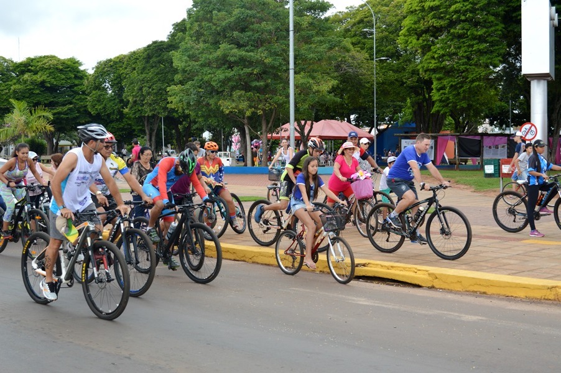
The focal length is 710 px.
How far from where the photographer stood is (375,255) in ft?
32.4

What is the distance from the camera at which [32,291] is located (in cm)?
728

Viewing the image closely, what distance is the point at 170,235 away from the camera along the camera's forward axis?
856 cm

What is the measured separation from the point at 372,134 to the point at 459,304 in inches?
2153

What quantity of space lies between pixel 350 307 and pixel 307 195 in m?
2.07

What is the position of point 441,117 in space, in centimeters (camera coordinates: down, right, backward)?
(-491, 1149, -5047)

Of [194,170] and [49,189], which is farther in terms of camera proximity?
[49,189]

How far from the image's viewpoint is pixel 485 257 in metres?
9.49

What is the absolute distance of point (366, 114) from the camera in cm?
6197

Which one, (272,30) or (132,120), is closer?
(272,30)

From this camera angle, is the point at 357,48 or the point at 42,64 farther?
the point at 42,64

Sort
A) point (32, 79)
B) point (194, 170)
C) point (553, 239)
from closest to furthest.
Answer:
point (194, 170) < point (553, 239) < point (32, 79)

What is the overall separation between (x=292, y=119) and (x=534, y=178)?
16.2m

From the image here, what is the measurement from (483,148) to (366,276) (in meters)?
35.5

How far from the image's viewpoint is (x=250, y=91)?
129 ft

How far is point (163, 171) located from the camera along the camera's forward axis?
8.80m

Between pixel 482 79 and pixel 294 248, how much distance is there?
29478 millimetres

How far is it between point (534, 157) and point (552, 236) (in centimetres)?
135

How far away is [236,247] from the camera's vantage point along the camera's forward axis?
10609mm

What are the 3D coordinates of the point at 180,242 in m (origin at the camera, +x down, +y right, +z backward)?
(0.67, -1.20, -8.45)

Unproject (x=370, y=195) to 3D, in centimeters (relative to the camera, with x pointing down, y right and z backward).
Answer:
(14, 145, -1128)

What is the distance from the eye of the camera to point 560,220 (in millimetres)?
11969

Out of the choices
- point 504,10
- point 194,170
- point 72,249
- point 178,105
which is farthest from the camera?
point 178,105
